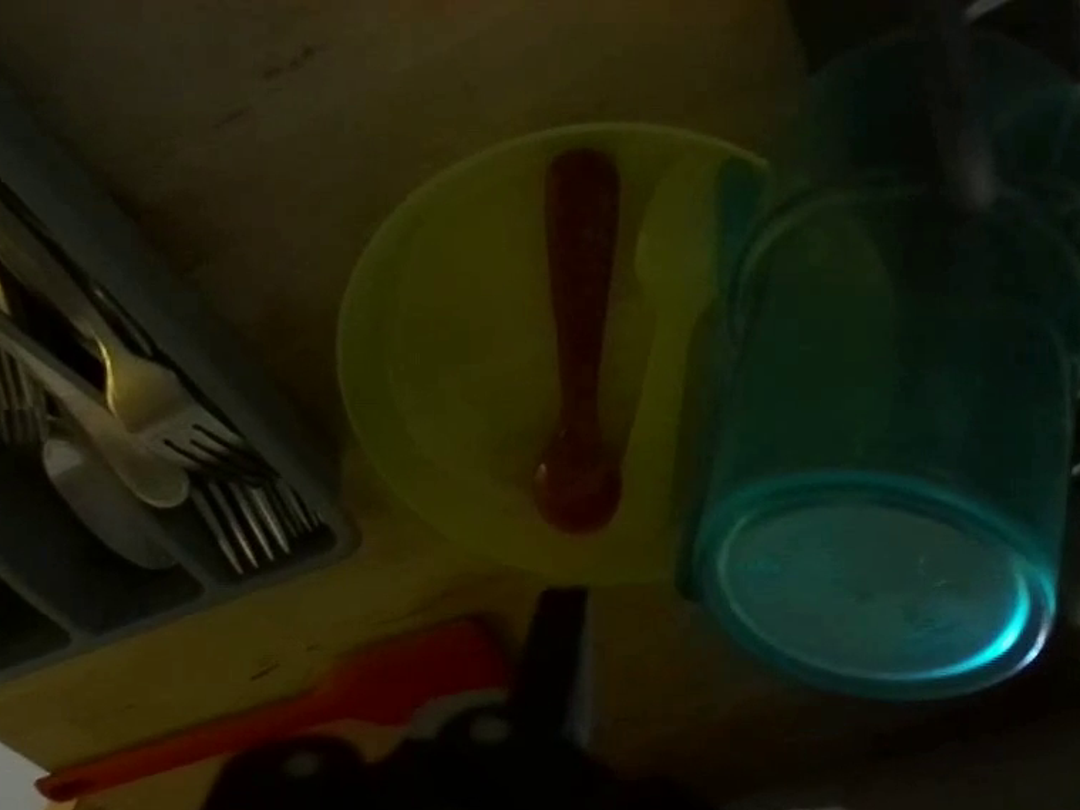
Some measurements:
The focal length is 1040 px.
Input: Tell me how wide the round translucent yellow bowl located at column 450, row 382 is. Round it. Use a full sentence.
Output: To fit around the round translucent yellow bowl located at column 450, row 382, the fingers should spread 11 cm.
